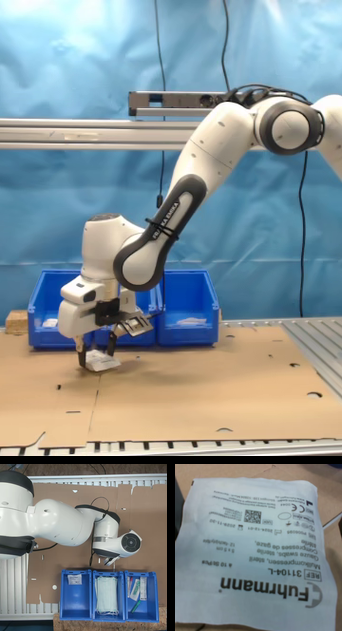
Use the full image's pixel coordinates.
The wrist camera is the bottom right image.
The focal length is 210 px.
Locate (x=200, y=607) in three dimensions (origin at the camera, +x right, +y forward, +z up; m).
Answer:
(-0.022, 0.082, -0.023)

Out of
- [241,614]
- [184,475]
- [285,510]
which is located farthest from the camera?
[184,475]

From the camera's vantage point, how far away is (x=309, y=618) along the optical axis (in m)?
0.084

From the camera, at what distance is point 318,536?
10.4cm

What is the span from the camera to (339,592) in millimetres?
114

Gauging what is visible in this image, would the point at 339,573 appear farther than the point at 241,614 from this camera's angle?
Yes

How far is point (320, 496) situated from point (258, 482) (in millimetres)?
65

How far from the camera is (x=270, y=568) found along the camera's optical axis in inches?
3.54

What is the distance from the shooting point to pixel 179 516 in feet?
0.330

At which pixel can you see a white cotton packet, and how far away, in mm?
(250, 568), 89 mm

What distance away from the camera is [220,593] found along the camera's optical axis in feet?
0.274

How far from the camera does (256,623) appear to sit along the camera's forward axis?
83 mm

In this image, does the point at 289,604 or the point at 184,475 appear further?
the point at 184,475

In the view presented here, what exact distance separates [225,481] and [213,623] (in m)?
0.075

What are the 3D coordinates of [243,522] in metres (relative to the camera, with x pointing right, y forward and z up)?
(-0.007, 0.103, 0.012)

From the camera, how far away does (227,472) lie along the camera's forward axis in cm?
18.0

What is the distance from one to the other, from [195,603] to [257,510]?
5.2cm

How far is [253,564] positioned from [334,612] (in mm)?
38
